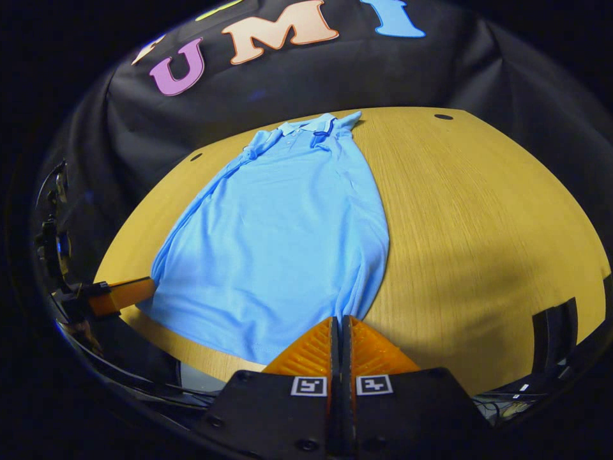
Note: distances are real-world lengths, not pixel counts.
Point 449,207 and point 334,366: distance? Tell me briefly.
Best guess: 8.8 in.
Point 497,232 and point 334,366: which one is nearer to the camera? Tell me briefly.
Point 334,366, by the look of it.
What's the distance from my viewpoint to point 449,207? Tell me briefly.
Roughly 7.8 in.
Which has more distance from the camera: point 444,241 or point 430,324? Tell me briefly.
The more distant is point 444,241.
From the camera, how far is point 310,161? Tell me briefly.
Somewhere near 13.6 in.
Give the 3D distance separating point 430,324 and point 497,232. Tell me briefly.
Straight line: 5.7 in.
